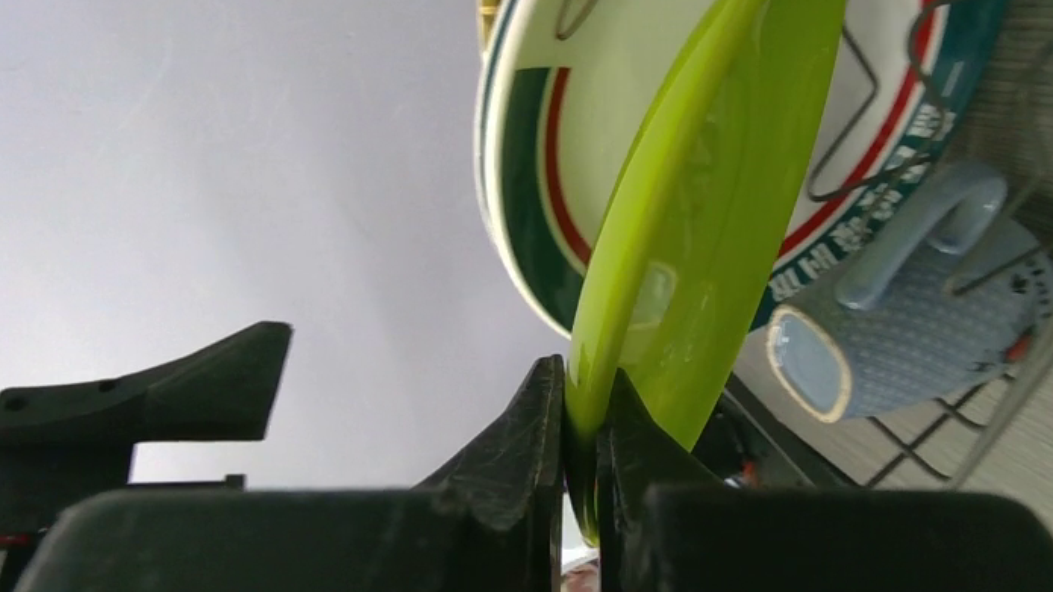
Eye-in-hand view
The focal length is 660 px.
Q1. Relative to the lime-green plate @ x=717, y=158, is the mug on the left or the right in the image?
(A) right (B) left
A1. (A) right

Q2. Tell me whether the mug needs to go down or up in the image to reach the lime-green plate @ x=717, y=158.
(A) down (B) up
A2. (B) up

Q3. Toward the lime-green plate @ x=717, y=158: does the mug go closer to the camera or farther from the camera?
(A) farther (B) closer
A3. (B) closer

